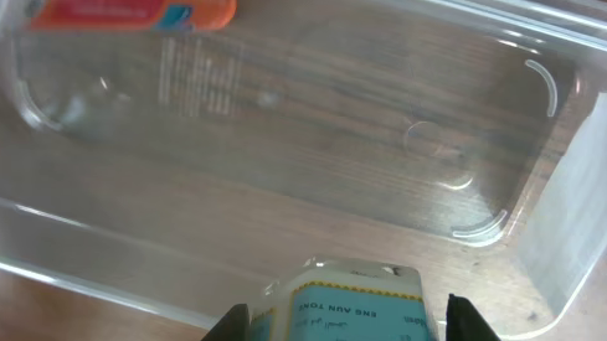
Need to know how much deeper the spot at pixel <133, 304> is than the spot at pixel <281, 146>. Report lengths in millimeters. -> 63 millimetres
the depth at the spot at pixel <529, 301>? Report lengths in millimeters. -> 235 millimetres
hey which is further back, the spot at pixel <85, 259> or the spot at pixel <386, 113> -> the spot at pixel <85, 259>
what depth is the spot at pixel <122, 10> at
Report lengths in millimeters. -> 114 millimetres
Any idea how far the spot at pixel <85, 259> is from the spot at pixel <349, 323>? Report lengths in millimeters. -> 260 millimetres
